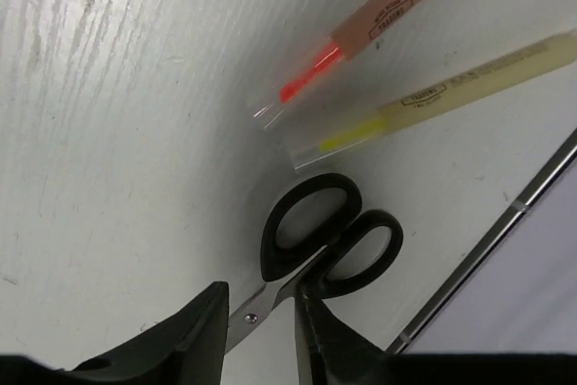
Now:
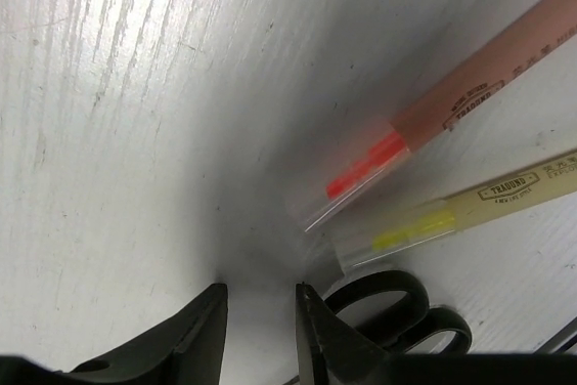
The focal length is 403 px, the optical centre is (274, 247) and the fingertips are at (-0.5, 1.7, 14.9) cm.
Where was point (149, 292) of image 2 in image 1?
[127, 198]
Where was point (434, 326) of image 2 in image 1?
[370, 222]
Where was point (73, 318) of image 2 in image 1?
[54, 225]
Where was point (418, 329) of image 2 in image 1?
[357, 226]
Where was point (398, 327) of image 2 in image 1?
[340, 224]
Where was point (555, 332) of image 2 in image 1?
[472, 246]
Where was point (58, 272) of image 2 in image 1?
[43, 177]
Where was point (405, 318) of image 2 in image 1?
[345, 216]
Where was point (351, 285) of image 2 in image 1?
[301, 184]
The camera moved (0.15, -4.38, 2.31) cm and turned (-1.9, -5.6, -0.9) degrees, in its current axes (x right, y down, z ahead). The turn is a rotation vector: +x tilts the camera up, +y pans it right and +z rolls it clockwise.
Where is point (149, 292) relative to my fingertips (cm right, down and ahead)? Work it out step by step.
In image 1: (127, 198)
Lens distortion: small
With the camera's turn undone = (127, 198) rotated by (1.9, 5.6, 0.9) degrees = (171, 184)
Disparity in y = 184 - 292 = -108 px
Pixels from centre = 184 - 247 = -63 px
Depth = (focal length · move down - pixels from centre · move ahead) / disparity = (403 · (-4.38) - (-63) · 2.31) / (-108) = (-1765.14 - (-145.53)) / (-108) = -1619.61 / (-108) = 15.0 cm
Right of the camera = (x - centre x) · depth / focal length = (149 - 274) · 15.0 / 403 = -4.7 cm
Down from the camera = (y - centre y) · depth / focal length = (292 - 247) · 15.0 / 403 = 1.7 cm
From the fingertips = (right, down, depth) - fingertips = (-4.7, 1.7, 15.0) - (-0.5, 1.7, 14.9) = (-4.2, 0.0, 0.1) cm
Between the fingers? maybe
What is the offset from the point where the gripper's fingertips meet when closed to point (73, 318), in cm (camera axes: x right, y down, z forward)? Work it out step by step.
In image 1: (54, 225)
Lens distortion: small
With the camera's turn undone = (54, 225) rotated by (1.9, 5.6, 0.9) degrees = (103, 210)
Disparity in y = 210 - 318 = -108 px
Pixels from centre = 210 - 247 = -37 px
Depth = (focal length · move down - pixels from centre · move ahead) / disparity = (403 · (-4.38) - (-37) · 2.31) / (-108) = (-1765.14 - (-85.47)) / (-108) = -1679.67 / (-108) = 15.6 cm
Right of the camera = (x - centre x) · depth / focal length = (73 - 274) · 15.6 / 403 = -7.8 cm
Down from the camera = (y - centre y) · depth / focal length = (318 - 247) · 15.6 / 403 = 2.7 cm
From the fingertips = (right, down, depth) - fingertips = (-7.8, 2.7, 15.6) - (-0.5, 1.7, 14.9) = (-7.3, 1.0, 0.7) cm
Between the fingers? no
